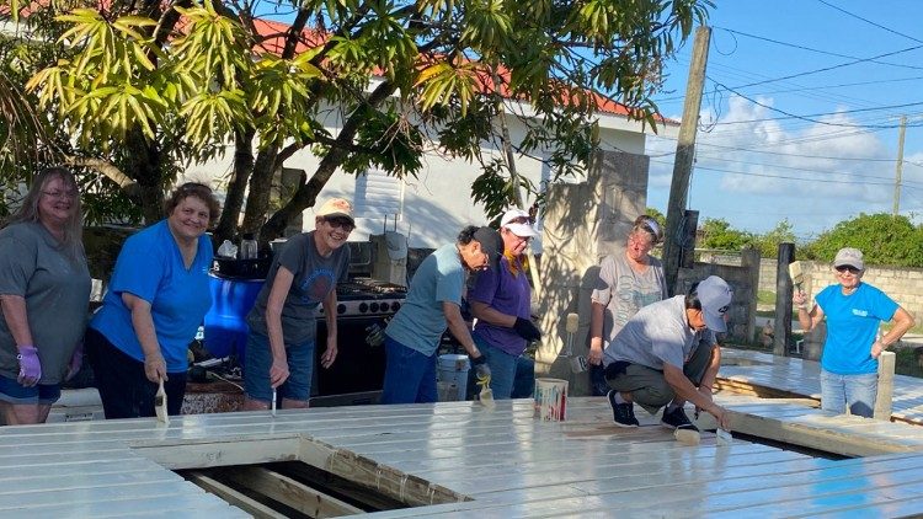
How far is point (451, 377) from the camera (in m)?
7.67
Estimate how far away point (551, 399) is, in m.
5.38
